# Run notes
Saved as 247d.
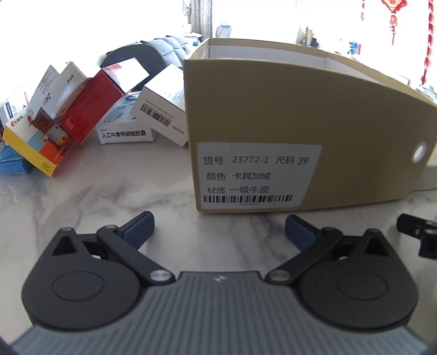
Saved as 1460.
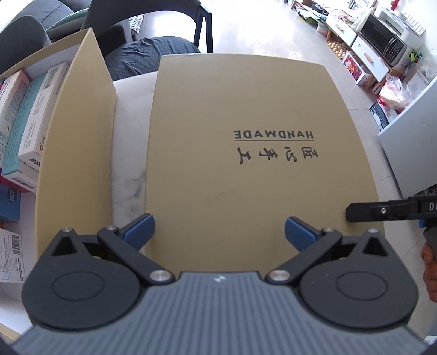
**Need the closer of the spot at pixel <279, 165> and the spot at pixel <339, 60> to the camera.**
The spot at pixel <279, 165>.

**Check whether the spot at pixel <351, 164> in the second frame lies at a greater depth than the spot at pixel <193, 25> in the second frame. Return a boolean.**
False

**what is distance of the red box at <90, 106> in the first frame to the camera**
Approximately 19.7 centimeters.

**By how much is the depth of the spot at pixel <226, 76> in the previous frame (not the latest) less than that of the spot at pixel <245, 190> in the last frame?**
8.0 centimeters.

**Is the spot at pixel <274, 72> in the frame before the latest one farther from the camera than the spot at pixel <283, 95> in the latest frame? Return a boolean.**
False

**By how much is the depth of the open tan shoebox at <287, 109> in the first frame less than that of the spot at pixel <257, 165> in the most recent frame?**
8.0 centimeters.

